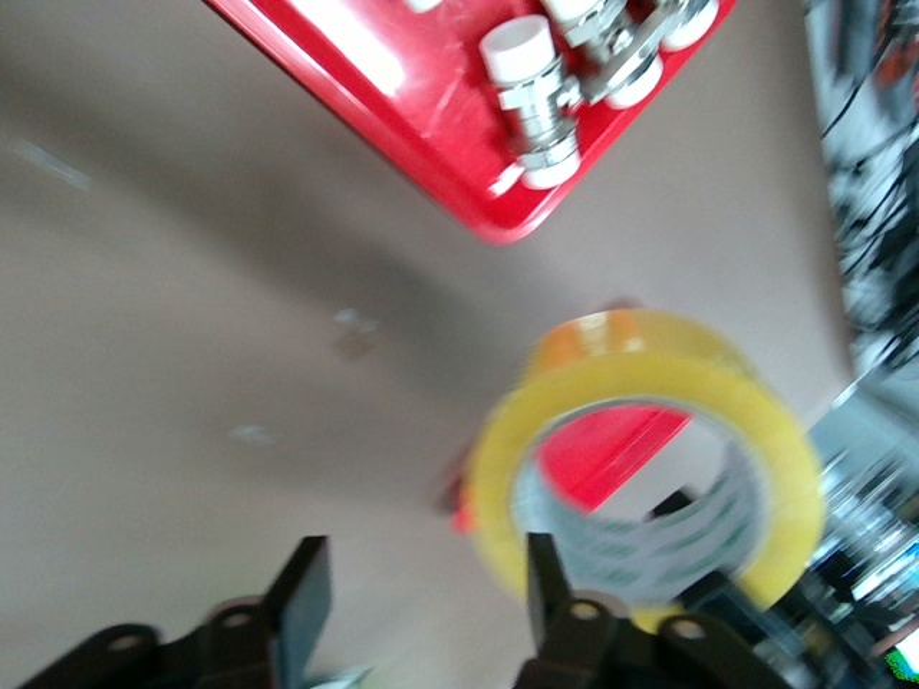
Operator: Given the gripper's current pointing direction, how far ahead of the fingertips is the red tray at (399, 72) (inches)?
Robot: approx. 7.6 inches
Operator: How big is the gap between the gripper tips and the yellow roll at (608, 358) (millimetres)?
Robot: approx. 110 millimetres
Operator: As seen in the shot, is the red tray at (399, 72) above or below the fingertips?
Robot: above
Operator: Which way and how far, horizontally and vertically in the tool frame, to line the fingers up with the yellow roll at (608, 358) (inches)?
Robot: 2.7 inches right, 2.1 inches up
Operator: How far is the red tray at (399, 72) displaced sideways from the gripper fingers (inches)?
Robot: 1.2 inches left
